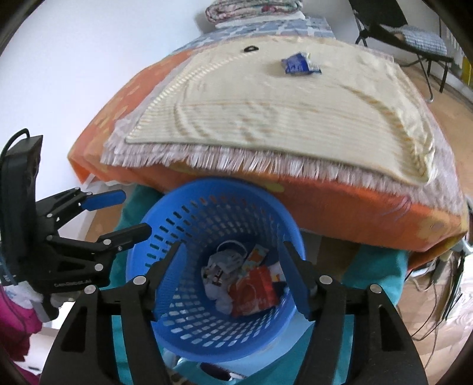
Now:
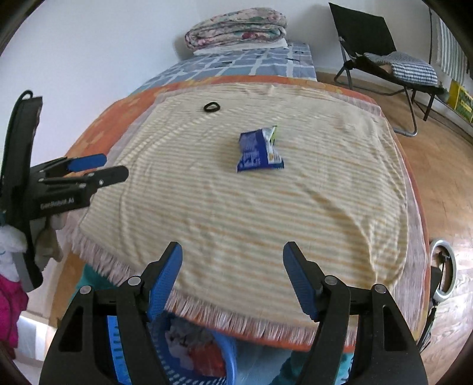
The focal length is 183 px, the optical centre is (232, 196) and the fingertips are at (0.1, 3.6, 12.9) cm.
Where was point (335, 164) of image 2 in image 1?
[360, 78]
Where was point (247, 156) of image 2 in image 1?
[292, 64]
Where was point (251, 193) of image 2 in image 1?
[300, 85]
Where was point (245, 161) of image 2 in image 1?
[290, 67]
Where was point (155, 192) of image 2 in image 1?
[213, 93]
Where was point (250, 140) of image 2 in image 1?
[291, 58]
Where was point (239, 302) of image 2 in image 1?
[308, 147]
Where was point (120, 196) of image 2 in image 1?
[174, 105]
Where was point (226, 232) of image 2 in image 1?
[285, 105]
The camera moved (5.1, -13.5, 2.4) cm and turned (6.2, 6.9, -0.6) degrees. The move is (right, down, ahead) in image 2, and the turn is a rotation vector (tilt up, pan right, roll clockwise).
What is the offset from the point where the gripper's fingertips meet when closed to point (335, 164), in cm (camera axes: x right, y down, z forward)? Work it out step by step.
Match in image 1: (360, 78)
Lens distortion: too large to triangulate
Depth ≈ 23.3 cm
Right of the camera ≈ 14.9 cm
Down from the camera ≈ -4.7 cm
Offset = (right, down, depth) − fingertips = (14.9, -4.7, 23.3) − (0.1, 3.6, 12.9) = (14.8, -8.3, 10.4) cm
Between the fingers? no
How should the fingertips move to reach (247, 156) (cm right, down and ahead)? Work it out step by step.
Match in image 1: (292, 64)
Lens distortion: too large to triangulate
Depth ≈ 24.3 cm
Right of the camera ≈ 2.0 cm
Down from the camera ≈ -5.5 cm
Offset = (right, down, depth) − fingertips = (2.0, -5.5, 24.3) − (0.1, 3.6, 12.9) = (1.9, -9.1, 11.4) cm
Between the fingers? no
